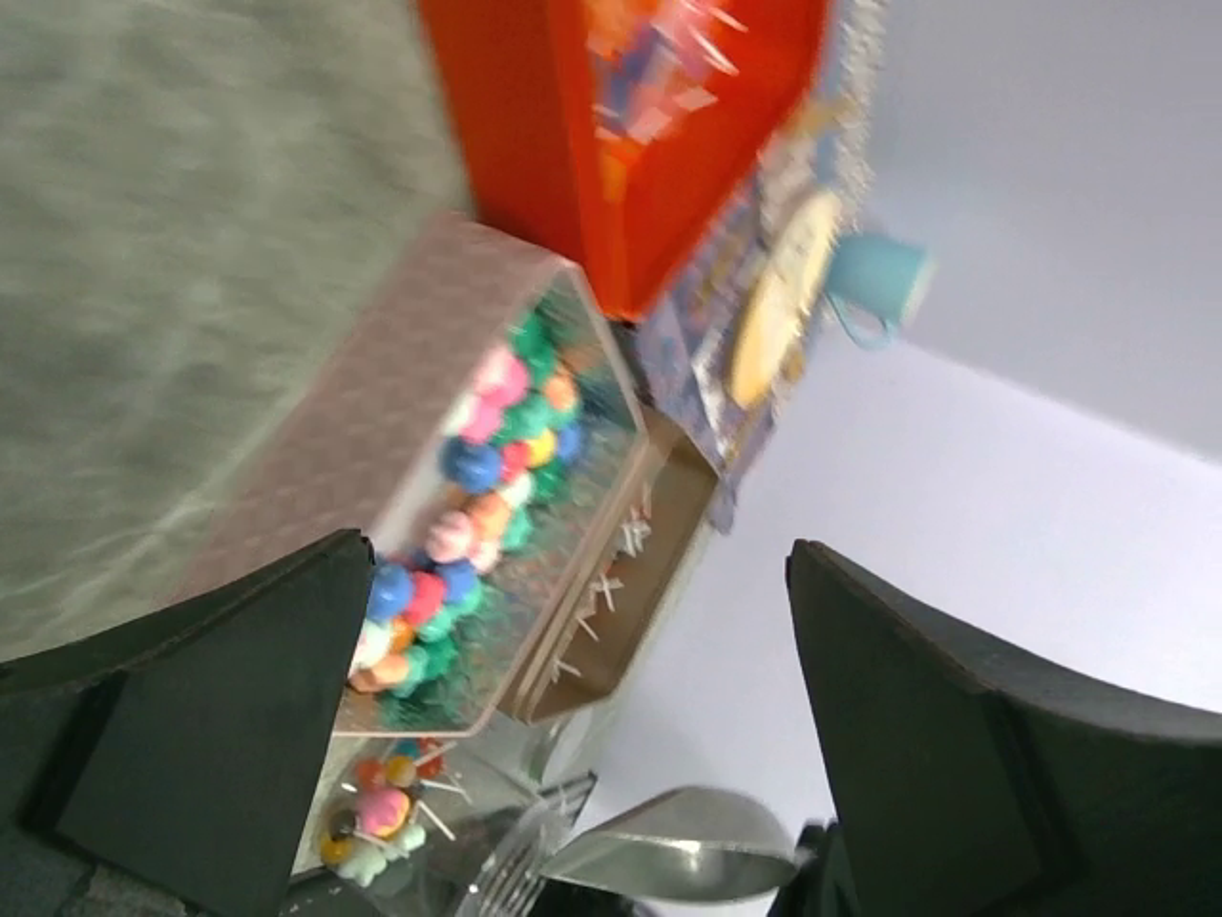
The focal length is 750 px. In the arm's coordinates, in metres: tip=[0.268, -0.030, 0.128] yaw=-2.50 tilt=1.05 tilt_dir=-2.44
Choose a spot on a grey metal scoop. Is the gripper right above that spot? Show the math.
Grey metal scoop: pixel (697, 845)
Where the gripper would land: (179, 353)
Gap right in the image ≈ 0.046 m
Gap up in the image ≈ -0.283 m
Image right, in the arm's axes = (cos(yaw), sin(yaw)) = (cos(-2.50), sin(-2.50)) = (-0.801, -0.598)
Image up, in the arm's axes = (-sin(yaw), cos(yaw)) = (0.598, -0.801)
Move = gap right × image right + gap up × image up = 0.046 × (-0.801, -0.598) + (-0.283) × (0.598, -0.801) = (-0.206, 0.199) m
New position = tip + move = (0.268, -0.030) + (-0.206, 0.199) = (0.062, 0.169) m
Distance to move = √((-0.206)² + 0.199²) = 0.286 m
Lined up (within 0.02 m)? 0.286 ≥ 0.02, so no
